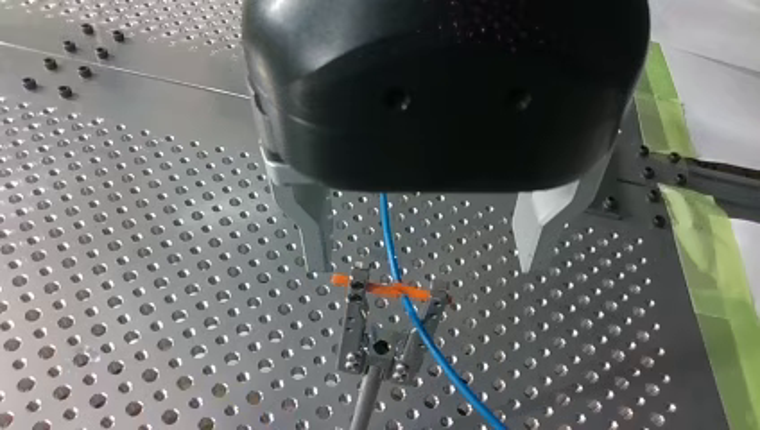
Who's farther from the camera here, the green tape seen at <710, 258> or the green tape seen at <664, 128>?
The green tape seen at <664, 128> sits farther back.
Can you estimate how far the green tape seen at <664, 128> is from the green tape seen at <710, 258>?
About 6.6 in apart.
